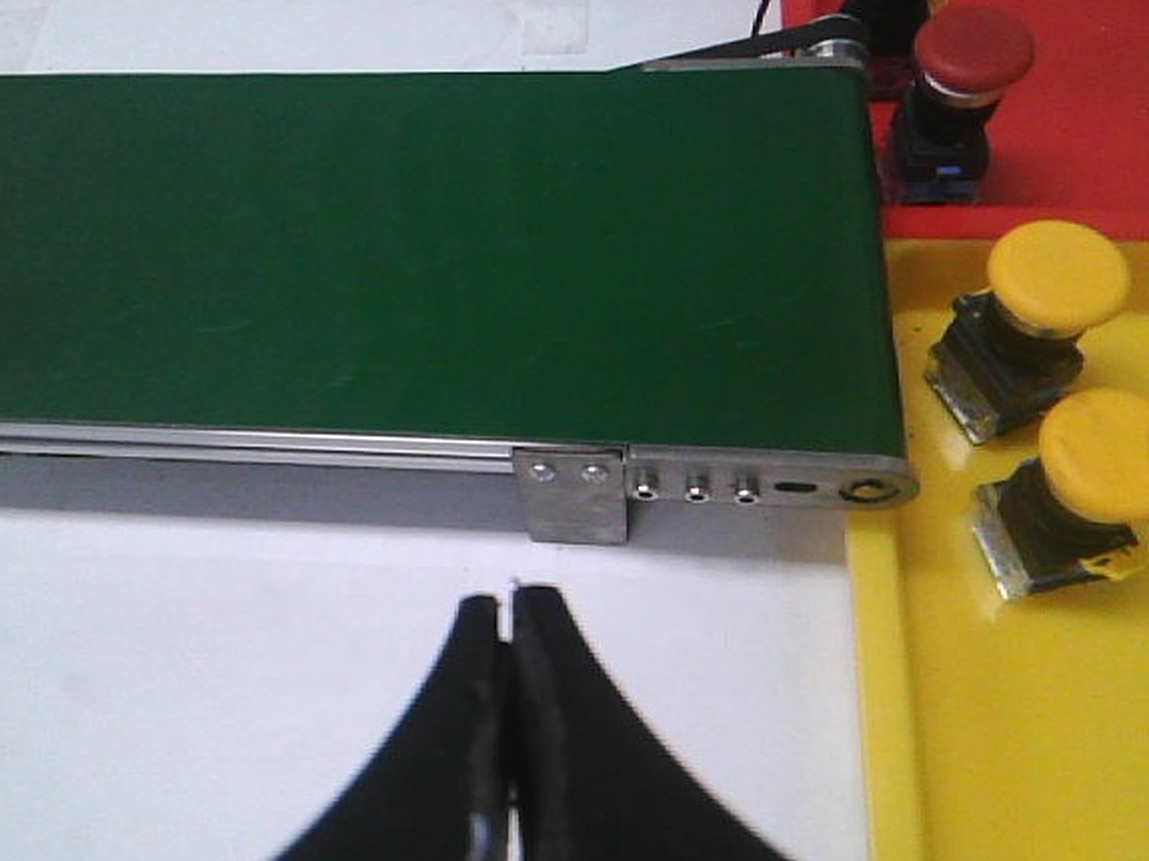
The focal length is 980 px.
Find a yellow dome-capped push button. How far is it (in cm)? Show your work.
Pixel: (1057, 273)
Edge pixels: (1014, 230), (1104, 321)
Size in the image = sqrt((1104 - 1014)^2 + (321 - 230)^2) = 128 px
True size: about 3.6 cm
Depth = focal length * true size / size in the image = 980 * 3.6 / 128 = 27.6 cm
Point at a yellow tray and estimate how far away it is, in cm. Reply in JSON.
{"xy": [1003, 707], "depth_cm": 30.0}
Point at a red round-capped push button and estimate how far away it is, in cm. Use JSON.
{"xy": [973, 51], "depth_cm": 32.6}
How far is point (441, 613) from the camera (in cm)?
33.6
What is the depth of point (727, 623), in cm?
32.3
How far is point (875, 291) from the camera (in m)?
0.297
